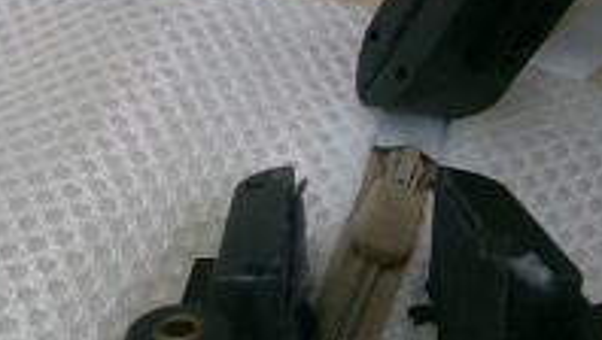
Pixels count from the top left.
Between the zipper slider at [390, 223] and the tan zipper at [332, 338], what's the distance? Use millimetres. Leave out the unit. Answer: 23
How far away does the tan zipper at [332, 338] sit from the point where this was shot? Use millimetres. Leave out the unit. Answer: 108
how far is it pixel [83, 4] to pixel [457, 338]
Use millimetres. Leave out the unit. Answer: 101
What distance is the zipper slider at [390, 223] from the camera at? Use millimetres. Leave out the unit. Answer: 116
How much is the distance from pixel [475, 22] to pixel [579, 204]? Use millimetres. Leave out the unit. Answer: 40
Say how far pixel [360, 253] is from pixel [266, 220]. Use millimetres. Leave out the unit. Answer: 36
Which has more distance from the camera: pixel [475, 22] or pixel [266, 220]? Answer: pixel [475, 22]
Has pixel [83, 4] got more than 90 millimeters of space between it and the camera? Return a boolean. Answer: true
